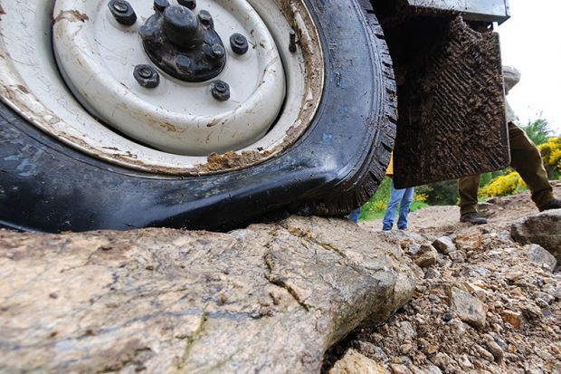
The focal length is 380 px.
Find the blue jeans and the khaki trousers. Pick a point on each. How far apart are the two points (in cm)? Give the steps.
Blue jeans: pixel (393, 205), depth ≈ 481.9 cm
Khaki trousers: pixel (520, 165), depth ≈ 353.1 cm
Offset in the image plane ≈ 90.6 cm
Depth offset = 481.9 - 353.1 = 128.8 cm
Straight-line distance = sqrt(offset in the image plane^2 + depth offset^2) = sqrt(90.6^2 + 128.8^2) = 157.5 cm
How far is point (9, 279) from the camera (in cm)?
114.7
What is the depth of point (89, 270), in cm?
120.8
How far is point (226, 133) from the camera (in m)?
1.753
